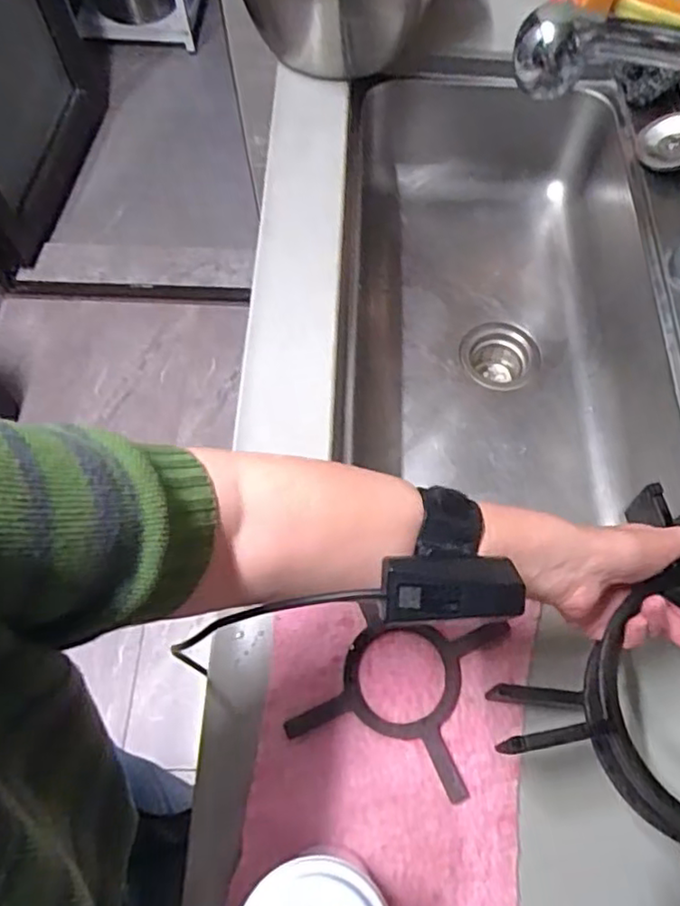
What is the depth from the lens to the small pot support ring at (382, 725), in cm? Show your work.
Opposite edges: (284, 732), (462, 776)
Actual size parallel to the image plane ≈ 13.7 cm
Size in pixels = √((462 - 284)² + (776 - 732)²) = 183 px
Focal length ≈ 640 px
Depth = focal length × actual size / size in pixels = 640 × 13.7 / 183 = 47.9 cm
